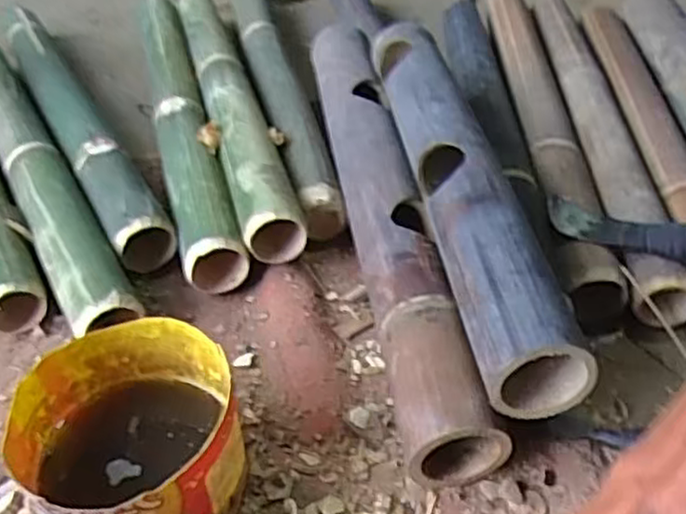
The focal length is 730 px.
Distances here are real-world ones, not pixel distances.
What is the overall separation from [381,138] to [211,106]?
0.231 metres

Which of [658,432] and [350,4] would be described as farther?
[350,4]

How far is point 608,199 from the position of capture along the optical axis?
71.0 centimetres

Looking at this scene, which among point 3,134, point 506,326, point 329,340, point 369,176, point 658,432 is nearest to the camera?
point 658,432

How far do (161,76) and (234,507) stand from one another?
24.12 inches

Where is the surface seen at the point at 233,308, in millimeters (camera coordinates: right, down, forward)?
(-102, 48, 680)

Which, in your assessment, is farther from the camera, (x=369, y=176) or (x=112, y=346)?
(x=369, y=176)

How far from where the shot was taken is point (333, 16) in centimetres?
116.2

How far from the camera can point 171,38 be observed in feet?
3.337

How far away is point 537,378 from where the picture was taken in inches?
19.53

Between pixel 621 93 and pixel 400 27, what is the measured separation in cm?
27.7

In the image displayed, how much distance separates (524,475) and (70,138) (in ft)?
1.916

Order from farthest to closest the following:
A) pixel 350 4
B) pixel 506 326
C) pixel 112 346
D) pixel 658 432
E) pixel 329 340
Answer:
pixel 350 4 > pixel 329 340 > pixel 112 346 > pixel 506 326 > pixel 658 432

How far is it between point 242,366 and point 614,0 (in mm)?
841

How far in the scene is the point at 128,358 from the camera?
56.0 cm

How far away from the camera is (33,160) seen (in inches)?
30.02

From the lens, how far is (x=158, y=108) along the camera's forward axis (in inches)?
33.91

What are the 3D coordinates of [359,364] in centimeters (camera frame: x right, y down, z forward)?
(1.4, 9.2, 62.5)

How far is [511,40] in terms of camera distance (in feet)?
3.264

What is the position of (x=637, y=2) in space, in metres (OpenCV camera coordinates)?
(0.431, -0.373, 1.071)

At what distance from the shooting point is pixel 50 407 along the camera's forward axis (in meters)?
0.529

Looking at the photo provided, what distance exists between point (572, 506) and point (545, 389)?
9.6 centimetres

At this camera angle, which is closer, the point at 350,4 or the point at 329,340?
the point at 329,340
